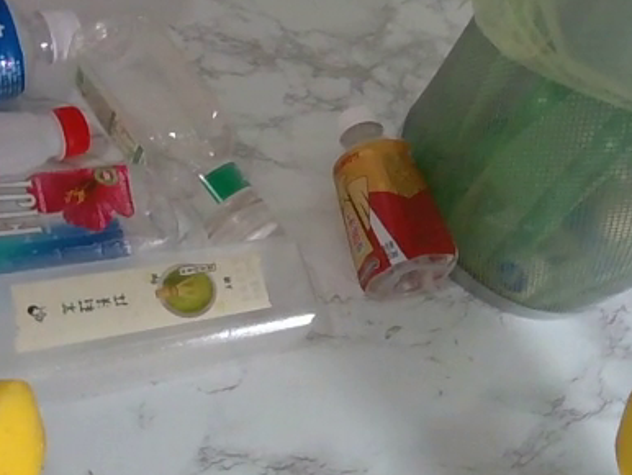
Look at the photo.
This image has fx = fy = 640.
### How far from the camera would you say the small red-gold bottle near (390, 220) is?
0.398 meters.

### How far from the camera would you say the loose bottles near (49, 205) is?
0.326 meters.

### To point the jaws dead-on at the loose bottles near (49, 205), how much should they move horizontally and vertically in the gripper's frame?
Left 0.144 meters; down 0.082 meters.

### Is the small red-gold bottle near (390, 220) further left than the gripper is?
No.

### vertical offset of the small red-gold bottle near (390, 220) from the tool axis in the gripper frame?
Down 0.125 meters.

